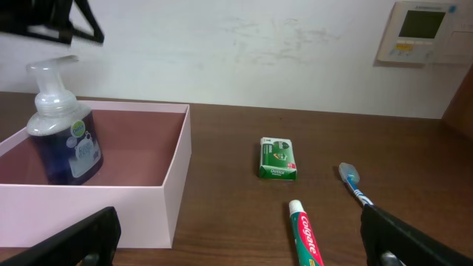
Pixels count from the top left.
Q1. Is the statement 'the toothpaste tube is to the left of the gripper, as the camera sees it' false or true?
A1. false

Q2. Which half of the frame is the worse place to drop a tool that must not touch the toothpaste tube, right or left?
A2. right

